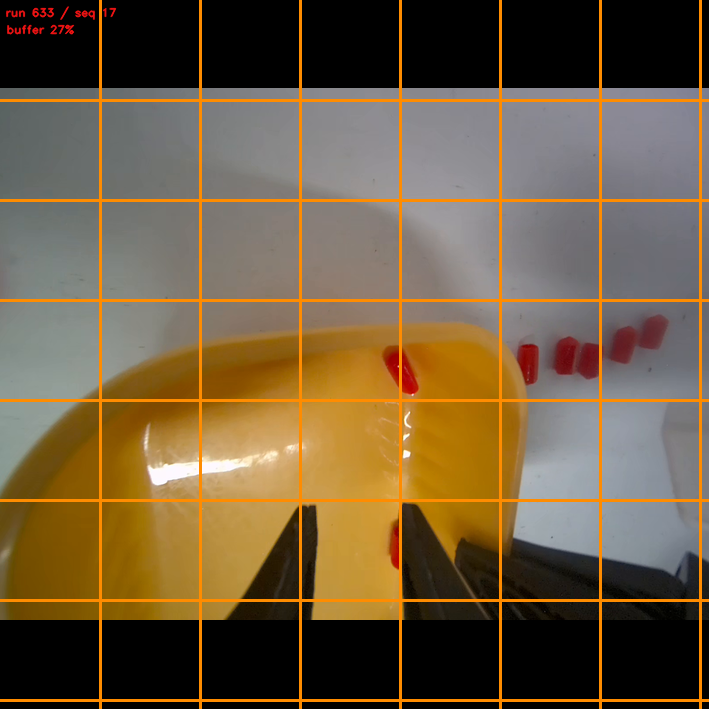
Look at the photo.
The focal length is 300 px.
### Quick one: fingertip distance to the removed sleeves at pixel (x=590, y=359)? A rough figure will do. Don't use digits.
twenty centimetres

